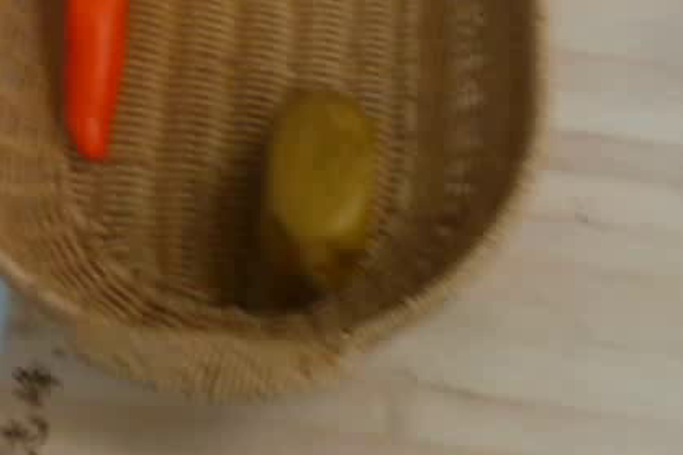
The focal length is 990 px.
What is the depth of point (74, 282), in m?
0.42
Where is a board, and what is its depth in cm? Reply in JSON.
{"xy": [582, 426], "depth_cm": 43.5}
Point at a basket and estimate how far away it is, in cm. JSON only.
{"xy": [207, 352], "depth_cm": 35.4}
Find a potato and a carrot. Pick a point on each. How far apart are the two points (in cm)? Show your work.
Potato: pixel (320, 179), depth: about 41.4 cm
Carrot: pixel (97, 33), depth: about 44.1 cm
Offset across the image: about 11.9 cm
Depth offset = 44.1 - 41.4 = 2.7 cm
Total distance = sqrt(offset across the image^2 + depth offset^2) = sqrt(11.9^2 + 2.7^2) = 12.2 cm
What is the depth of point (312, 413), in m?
0.43
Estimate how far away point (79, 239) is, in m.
0.44
